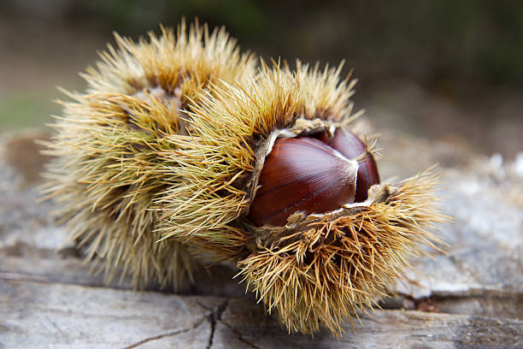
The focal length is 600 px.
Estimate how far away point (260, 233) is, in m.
0.151
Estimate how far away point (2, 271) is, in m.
0.176
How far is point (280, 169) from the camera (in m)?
0.149
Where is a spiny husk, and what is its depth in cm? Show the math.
Position in the image: (133, 145)
Edges: (97, 261), (182, 25)
Size in the image = √((182 - 97)² + (261 - 25)²) = 251 px
Actual size ≈ 6.9 cm
Distance from the camera = focal length × actual size / size in the image = 600 × 6.9 / 251 = 16.5 cm
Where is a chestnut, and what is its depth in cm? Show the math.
Position in the image: (312, 176)
Edges: (252, 202), (370, 154)
Size in the image = √((370 - 252)² + (202 - 154)²) = 127 px
Actual size ≈ 3.1 cm
Distance from the camera = focal length × actual size / size in the image = 600 × 3.1 / 127 = 14.6 cm
